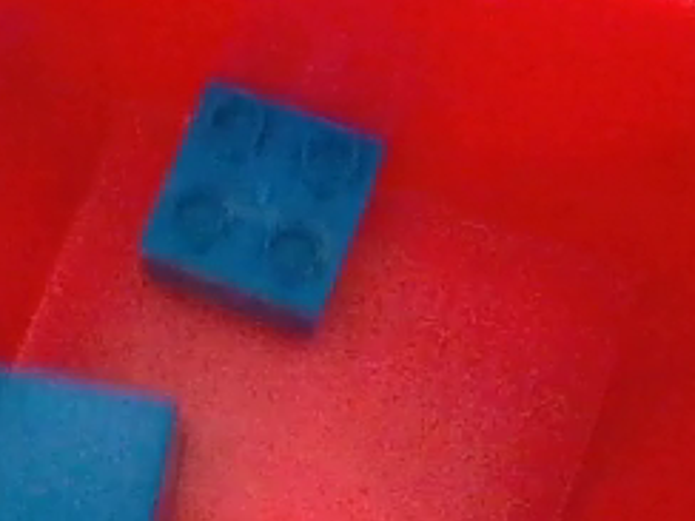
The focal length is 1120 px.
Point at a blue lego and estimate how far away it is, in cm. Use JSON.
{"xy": [266, 189], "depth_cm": 17.9}
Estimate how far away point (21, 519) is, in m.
0.162
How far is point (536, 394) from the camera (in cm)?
19.0
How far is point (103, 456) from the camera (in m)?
0.162
